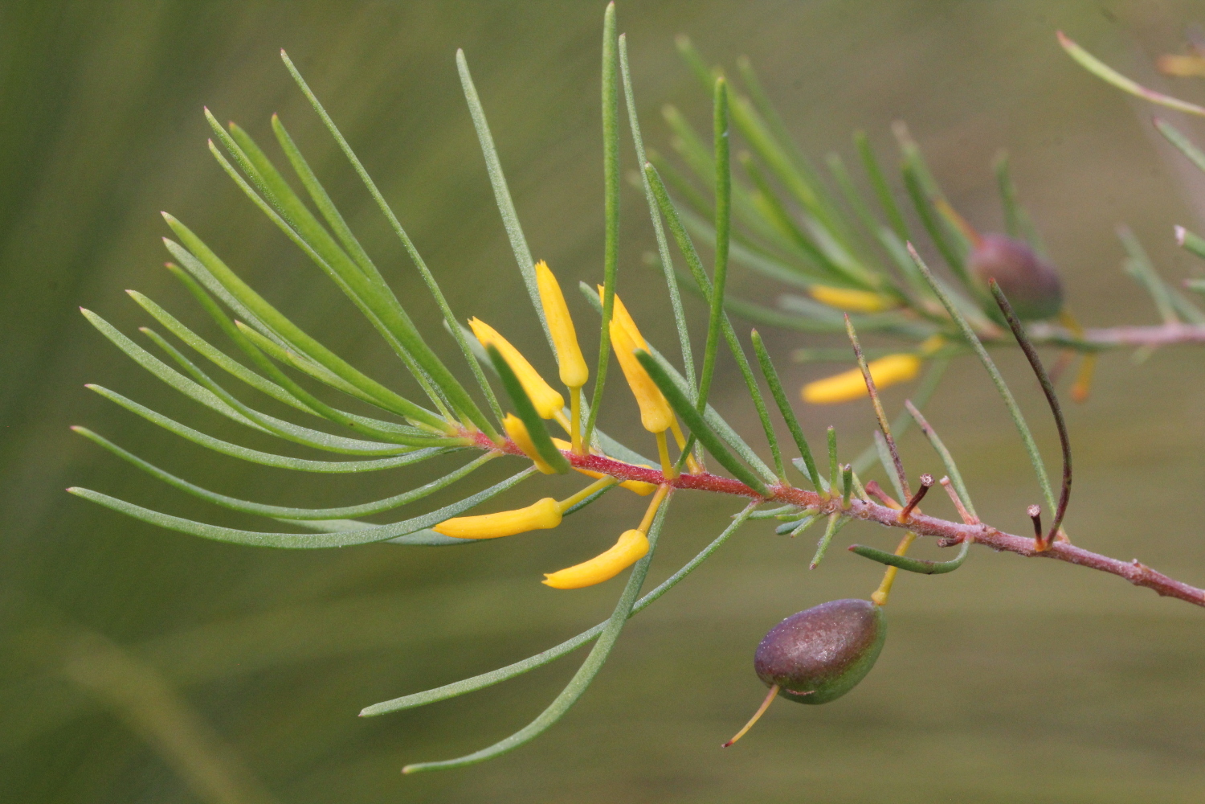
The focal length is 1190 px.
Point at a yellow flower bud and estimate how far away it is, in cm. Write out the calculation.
Location: (561, 328)
Endpoints: (540, 260), (578, 387)
Apparent size = sqrt((578 - 540)^2 + (387 - 260)^2) = 133 px
Physical size: about 1.2 cm
Depth = focal length * physical size / apparent size = 1190 * 1.2 / 133 = 10.7 cm
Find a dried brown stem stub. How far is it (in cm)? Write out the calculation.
Location: (1048, 398)
Endpoints: (993, 280), (1053, 540)
Apparent size = sqrt((1053 - 993)^2 + (540 - 280)^2) = 267 px
Physical size: about 2.3 cm
Depth = focal length * physical size / apparent size = 1190 * 2.3 / 267 = 10.3 cm
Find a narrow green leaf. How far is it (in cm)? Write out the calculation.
Location: (303, 539)
Endpoints: (71, 492), (534, 470)
Apparent size = sqrt((534 - 71)^2 + (492 - 470)^2) = 464 px
Physical size: about 4.1 cm
Depth = focal length * physical size / apparent size = 1190 * 4.1 / 464 = 10.5 cm
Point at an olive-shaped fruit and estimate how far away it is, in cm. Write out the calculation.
Location: (822, 650)
Endpoints: (761, 678), (886, 620)
Apparent size = sqrt((886 - 761)^2 + (678 - 620)^2) = 138 px
Physical size: about 1.3 cm
Depth = focal length * physical size / apparent size = 1190 * 1.3 / 138 = 11.2 cm
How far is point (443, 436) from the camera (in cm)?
11.3
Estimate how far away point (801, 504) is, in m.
0.114
